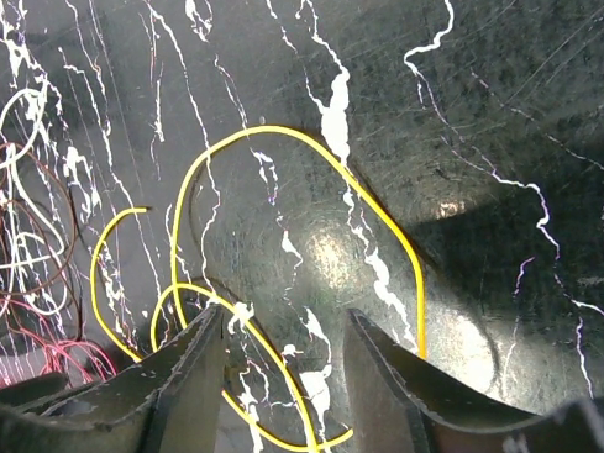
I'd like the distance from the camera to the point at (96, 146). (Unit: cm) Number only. 26.6
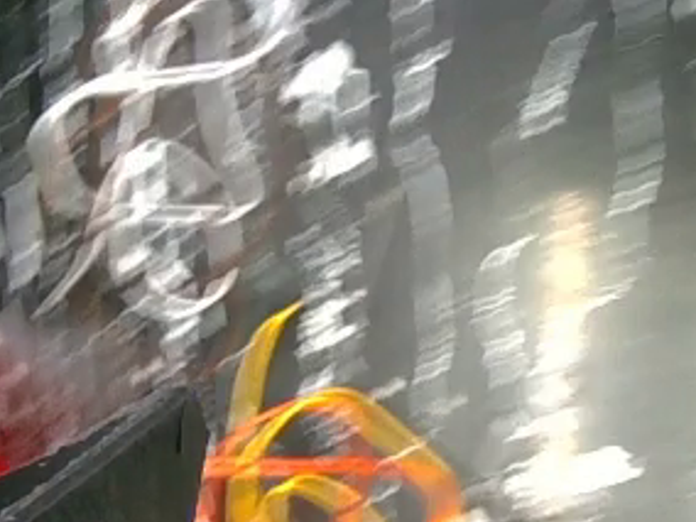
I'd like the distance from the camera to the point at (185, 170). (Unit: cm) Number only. 38.1
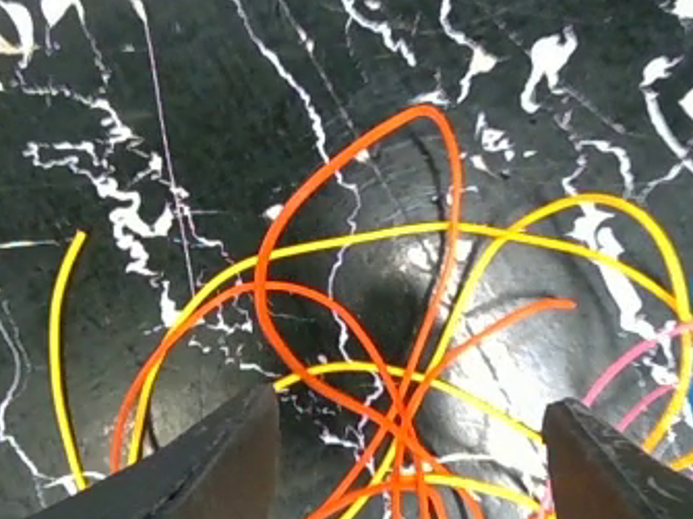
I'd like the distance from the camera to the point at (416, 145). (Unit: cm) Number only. 21.1
